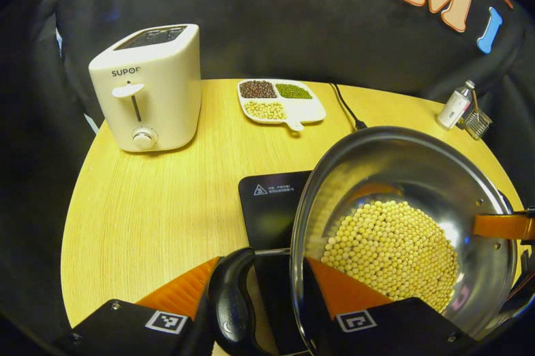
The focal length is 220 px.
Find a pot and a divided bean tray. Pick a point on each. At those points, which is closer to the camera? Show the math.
Pot: at (371, 153), depth: about 17.2 cm
Divided bean tray: at (280, 101), depth: about 36.5 cm
Depths: 17.2 < 36.5
Closer to the camera: pot
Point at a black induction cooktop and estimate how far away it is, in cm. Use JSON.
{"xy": [272, 201], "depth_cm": 20.2}
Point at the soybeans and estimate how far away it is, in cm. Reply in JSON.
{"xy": [394, 252], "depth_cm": 15.8}
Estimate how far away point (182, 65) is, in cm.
19.5
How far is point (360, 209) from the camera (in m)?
0.19
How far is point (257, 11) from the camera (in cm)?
31.3
